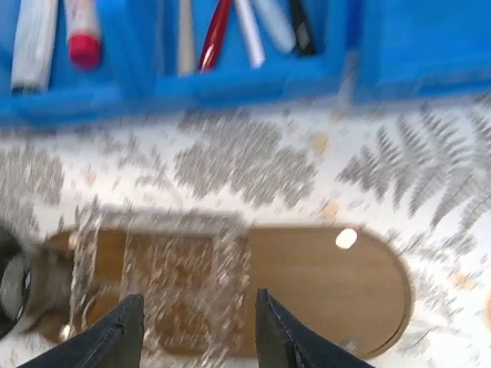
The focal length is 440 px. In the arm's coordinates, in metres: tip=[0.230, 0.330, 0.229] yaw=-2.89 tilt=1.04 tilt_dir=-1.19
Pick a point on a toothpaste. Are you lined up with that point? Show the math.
Toothpaste: at (33, 47)
Spot straight below the gripper: (262, 311)
Offset right in the picture ≈ -0.199 m
Offset up in the picture ≈ 0.240 m
Picture right, in the arm's axes = (cos(yaw), sin(yaw)) = (cos(-2.89), sin(-2.89)) = (-0.969, -0.249)
Picture up, in the arm's axes = (-sin(yaw), cos(yaw)) = (0.249, -0.969)
Move = offset right × picture right + offset up × picture up = -0.199 × (-0.969, -0.249) + 0.240 × (0.249, -0.969) = (0.253, -0.183) m
Goal = tip + move = (0.230, 0.330) + (0.253, -0.183) = (0.483, 0.147) m
Distance to move = √(0.253² + (-0.183)²) = 0.312 m
Lined up (within 0.02 m)? 0.312 ≥ 0.02, so no
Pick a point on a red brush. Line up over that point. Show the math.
Red brush: at (218, 24)
Spot straight below the gripper: (262, 311)
Offset right in the picture ≈ -0.029 m
Offset up in the picture ≈ 0.242 m
Picture right, in the arm's axes = (cos(yaw), sin(yaw)) = (cos(-2.89), sin(-2.89)) = (-0.969, -0.249)
Picture up, in the arm's axes = (-sin(yaw), cos(yaw)) = (0.249, -0.969)
Move = offset right × picture right + offset up × picture up = -0.029 × (-0.969, -0.249) + 0.242 × (0.249, -0.969) = (0.088, -0.227) m
Goal = tip + move = (0.230, 0.330) + (0.088, -0.227) = (0.318, 0.103) m
Distance to move = √(0.088² + (-0.227)²) = 0.243 m
Already lined up (within 0.02 m)? 0.243 ≥ 0.02, so no
